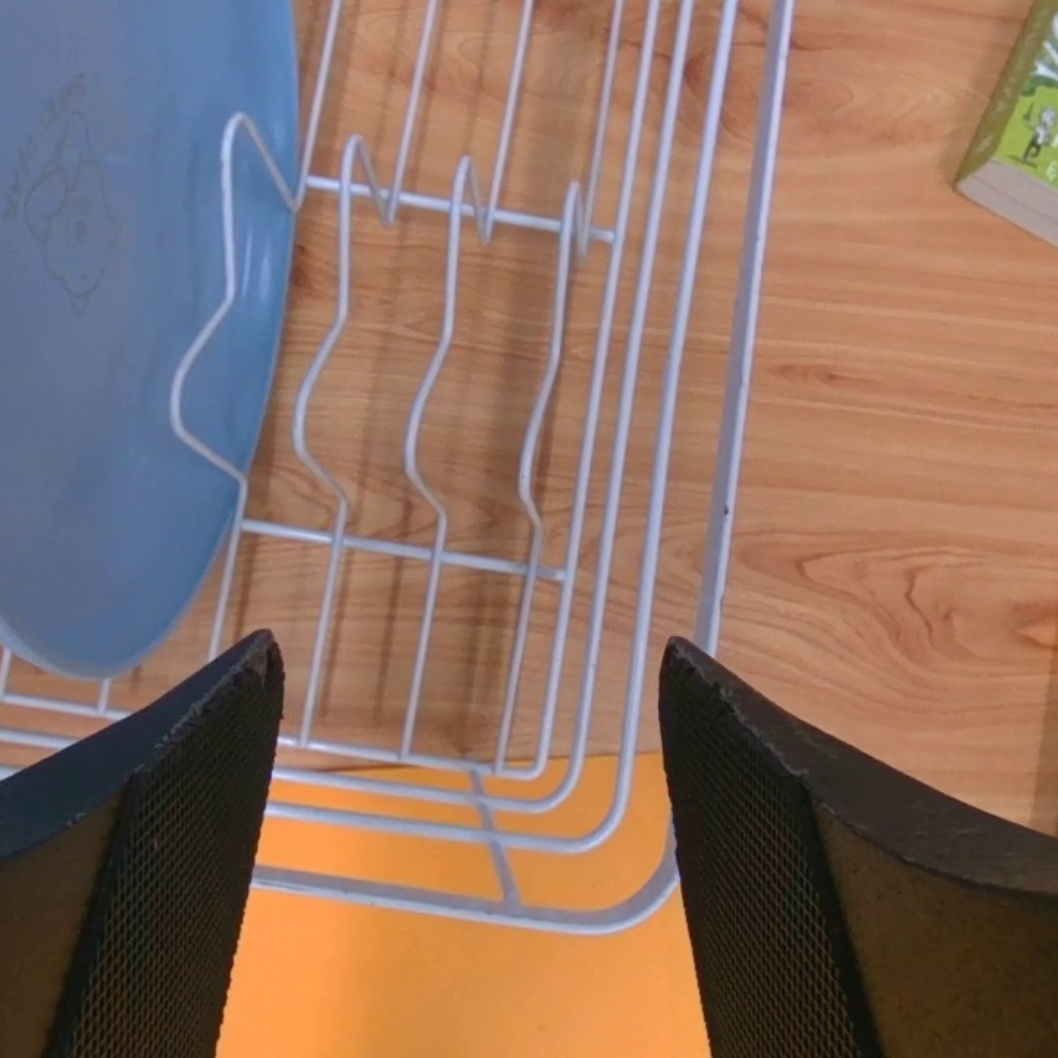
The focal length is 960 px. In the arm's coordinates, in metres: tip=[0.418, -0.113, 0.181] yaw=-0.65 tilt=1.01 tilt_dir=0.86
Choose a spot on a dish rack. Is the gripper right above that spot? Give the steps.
Dish rack: pixel (541, 761)
Spot straight below the gripper: (423, 662)
Offset right in the image ~ 0.038 m
Offset up in the image ~ -0.032 m
Image right, in the arm's axes = (cos(yaw), sin(yaw)) = (cos(-0.65), sin(-0.65)) = (0.796, -0.605)
Image up, in the arm's axes = (-sin(yaw), cos(yaw)) = (0.605, 0.796)
Move = offset right * image right + offset up * image up = 0.038 * (0.796, -0.605) + (-0.032) * (0.605, 0.796) = (0.011, -0.048) m
Target = tip + move = (0.418, -0.113) + (0.011, -0.048) = (0.429, -0.161) m
Distance to move = sqrt(0.011**2 + (-0.048)**2) = 0.049 m
Lined up (within 0.02 m)? 0.049 >= 0.02, so no
